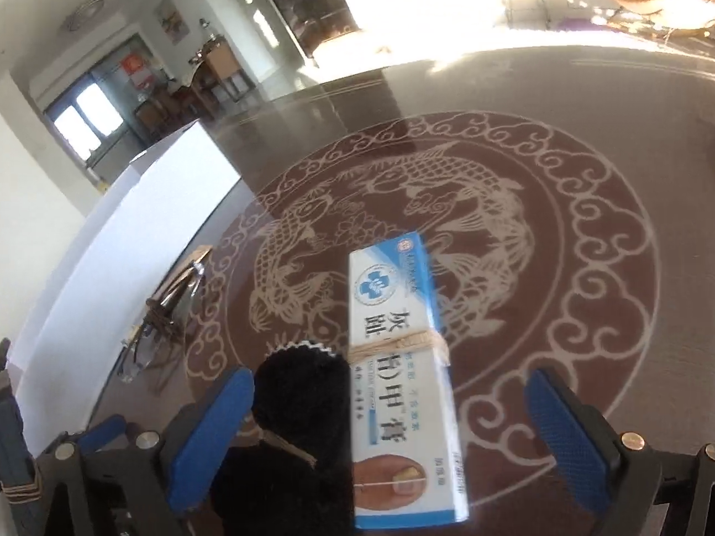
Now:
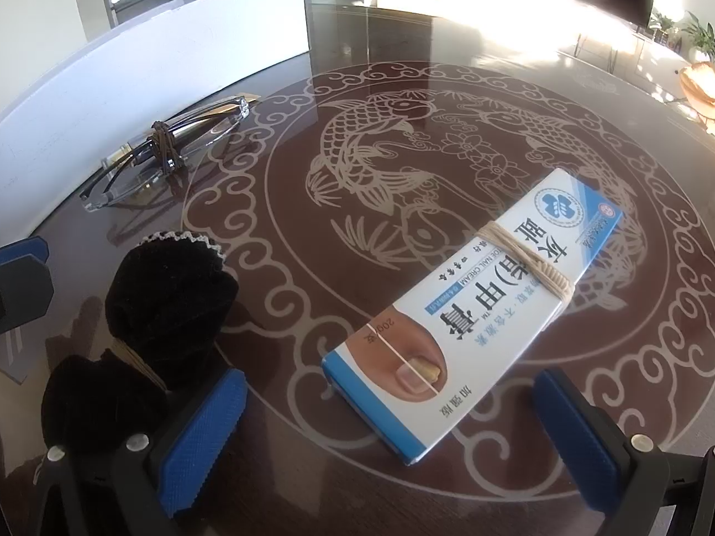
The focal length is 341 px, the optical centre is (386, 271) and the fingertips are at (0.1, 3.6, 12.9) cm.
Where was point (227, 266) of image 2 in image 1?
[217, 395]
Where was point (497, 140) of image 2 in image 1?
[379, 207]
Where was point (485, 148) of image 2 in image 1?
[369, 223]
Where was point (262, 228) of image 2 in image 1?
[230, 361]
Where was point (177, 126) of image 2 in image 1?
[161, 298]
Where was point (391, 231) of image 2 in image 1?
[303, 336]
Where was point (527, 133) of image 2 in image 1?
[408, 182]
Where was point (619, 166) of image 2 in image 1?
[504, 163]
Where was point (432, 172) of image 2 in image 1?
[328, 270]
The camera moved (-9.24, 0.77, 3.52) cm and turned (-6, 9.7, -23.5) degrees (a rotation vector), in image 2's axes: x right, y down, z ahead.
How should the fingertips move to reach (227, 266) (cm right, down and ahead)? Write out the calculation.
Same point in image 1: (217, 395)
Lens distortion: too large to triangulate
Depth ≈ 14.3 cm
Right of the camera ≈ -7.2 cm
Down from the camera ≈ -0.2 cm
From the fingertips = (right, down, depth) - fingertips = (-7.2, -0.2, 14.3) - (0.1, 3.6, 12.9) = (-7.3, -3.8, 1.4) cm
Between the fingers? no
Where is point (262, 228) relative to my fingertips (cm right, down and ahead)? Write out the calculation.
Same point in image 1: (230, 361)
Lens distortion: too large to triangulate
Depth ≈ 15.7 cm
Right of the camera ≈ -6.0 cm
Down from the camera ≈ -2.1 cm
From the fingertips = (right, down, depth) - fingertips = (-6.0, -2.1, 15.7) - (0.1, 3.6, 12.9) = (-6.1, -5.7, 2.8) cm
Between the fingers? no
